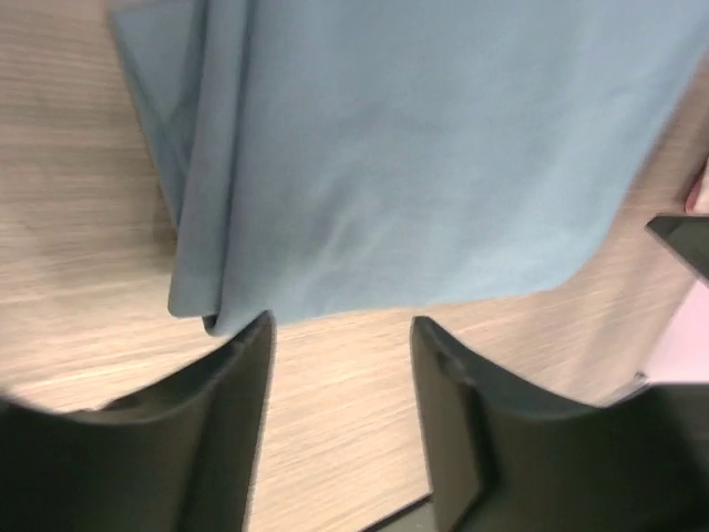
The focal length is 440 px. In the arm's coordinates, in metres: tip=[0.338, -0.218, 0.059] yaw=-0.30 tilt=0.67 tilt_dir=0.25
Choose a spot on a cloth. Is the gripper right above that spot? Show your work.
Cloth: pixel (360, 154)
Spot straight below the gripper: (306, 284)
Error right in the picture: about 0.022 m
Error up in the picture: about 0.048 m
Picture right, in the arm's axes = (cos(yaw), sin(yaw)) = (cos(-0.30), sin(-0.30)) = (0.955, -0.296)
Picture up, in the arm's axes = (-sin(yaw), cos(yaw)) = (0.296, 0.955)
Move = error right * picture right + error up * picture up = 0.022 * (0.955, -0.296) + 0.048 * (0.296, 0.955) = (0.035, 0.039) m
Target = tip + move = (0.338, -0.218) + (0.035, 0.039) = (0.373, -0.179) m
Distance to move = sqrt(0.035^2 + 0.039^2) = 0.052 m
Lined up (within 0.02 m)? 0.052 >= 0.02, so no
